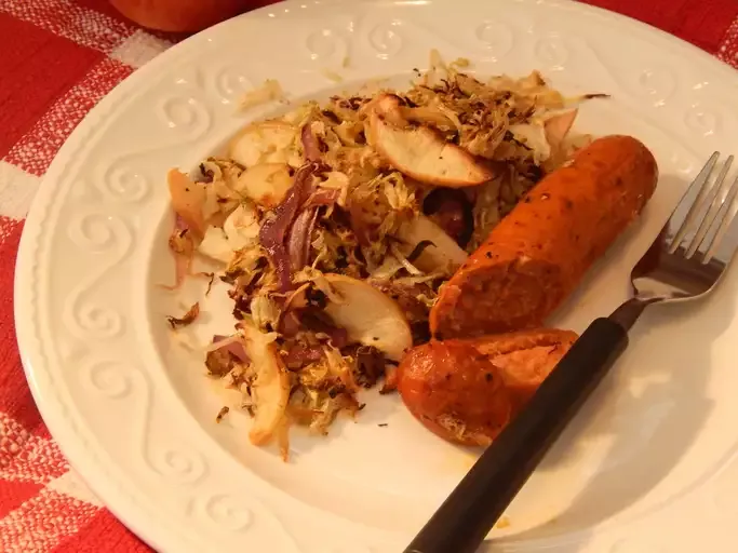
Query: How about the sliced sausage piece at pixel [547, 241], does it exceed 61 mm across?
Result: no
